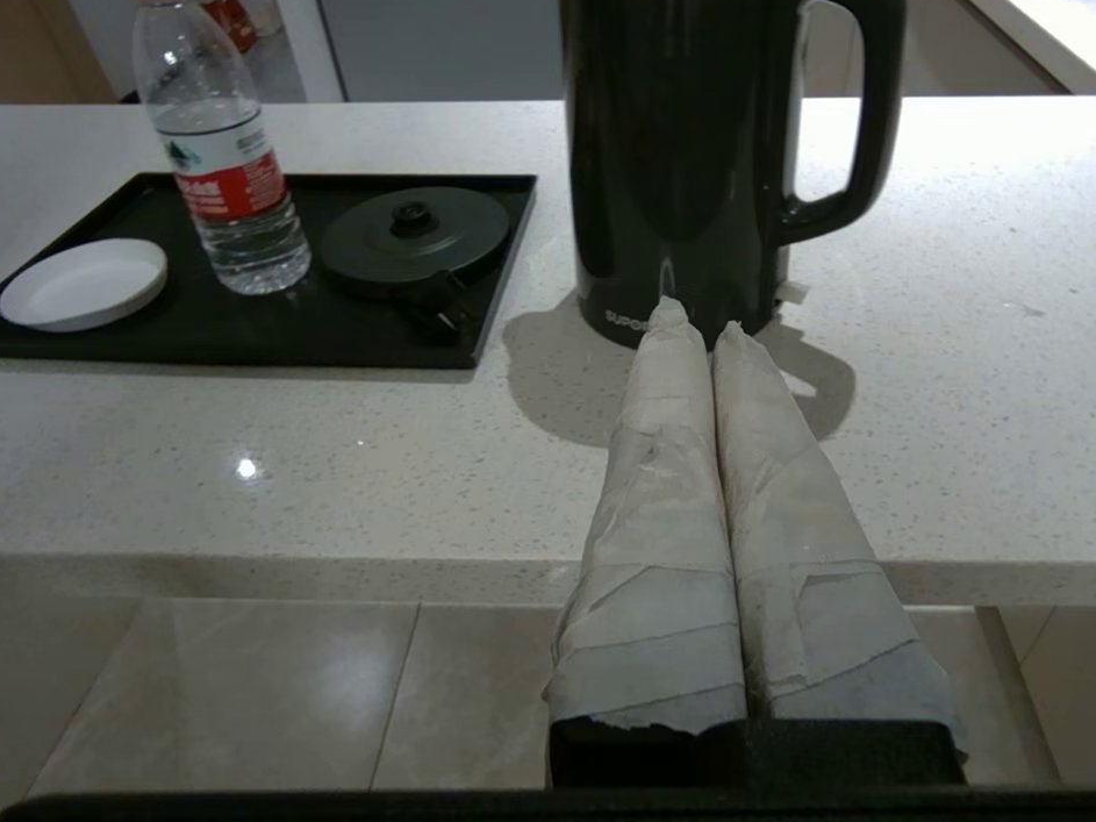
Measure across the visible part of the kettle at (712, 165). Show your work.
Actual size ≈ 17.4 cm
Endpoints: (568, 165), (889, 165)
Size in pixels = 889 − 568 = 321 px
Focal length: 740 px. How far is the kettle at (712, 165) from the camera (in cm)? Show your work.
Depth = focal length × actual size / size in pixels = 740 × 17.4 / 321 = 40.1 cm
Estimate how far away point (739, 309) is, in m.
0.454
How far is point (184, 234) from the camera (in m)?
0.584
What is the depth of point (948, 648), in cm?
116.5
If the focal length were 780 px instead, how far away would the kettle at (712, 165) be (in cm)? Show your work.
Depth = focal length × actual size / size in pixels = 780 × 17.4 / 321 = 42.3 cm
